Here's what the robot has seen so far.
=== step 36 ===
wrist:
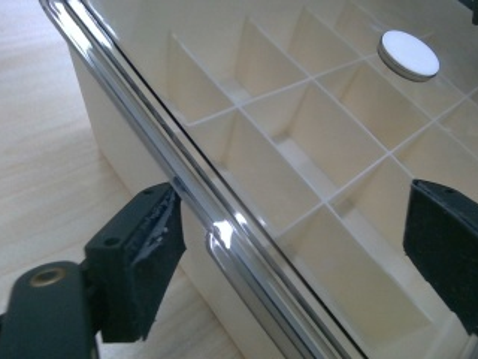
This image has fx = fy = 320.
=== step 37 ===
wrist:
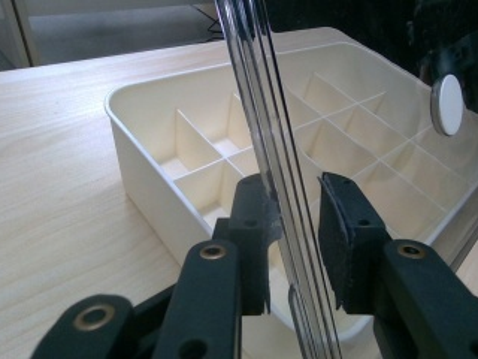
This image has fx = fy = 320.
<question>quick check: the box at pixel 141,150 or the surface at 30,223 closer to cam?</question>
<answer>The box at pixel 141,150 is nearer the lens.</answer>
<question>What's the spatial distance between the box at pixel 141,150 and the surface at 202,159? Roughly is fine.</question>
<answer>roughly 7 centimeters</answer>
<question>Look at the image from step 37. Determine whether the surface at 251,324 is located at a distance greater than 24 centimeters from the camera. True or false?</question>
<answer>False.</answer>
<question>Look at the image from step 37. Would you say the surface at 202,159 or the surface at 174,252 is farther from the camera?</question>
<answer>The surface at 202,159.</answer>
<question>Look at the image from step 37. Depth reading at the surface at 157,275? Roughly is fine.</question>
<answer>It's about 21 centimeters away.</answer>
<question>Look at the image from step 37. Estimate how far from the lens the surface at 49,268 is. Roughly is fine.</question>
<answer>It's about 20 centimeters away.</answer>
